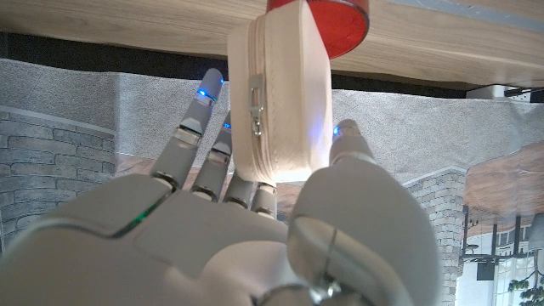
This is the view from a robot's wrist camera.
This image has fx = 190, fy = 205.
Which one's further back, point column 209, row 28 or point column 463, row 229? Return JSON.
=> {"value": "point column 463, row 229"}
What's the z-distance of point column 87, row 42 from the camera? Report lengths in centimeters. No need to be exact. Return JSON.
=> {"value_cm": 43}
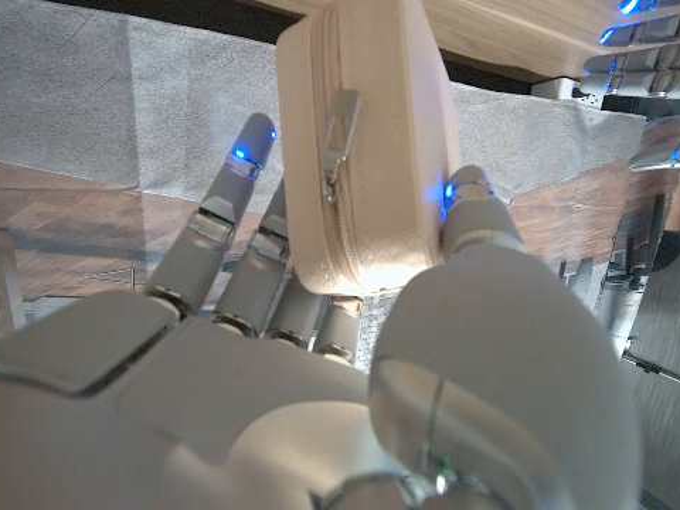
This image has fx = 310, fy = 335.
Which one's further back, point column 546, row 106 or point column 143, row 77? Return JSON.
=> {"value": "point column 546, row 106"}
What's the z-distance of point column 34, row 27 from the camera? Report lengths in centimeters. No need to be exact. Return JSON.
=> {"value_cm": 37}
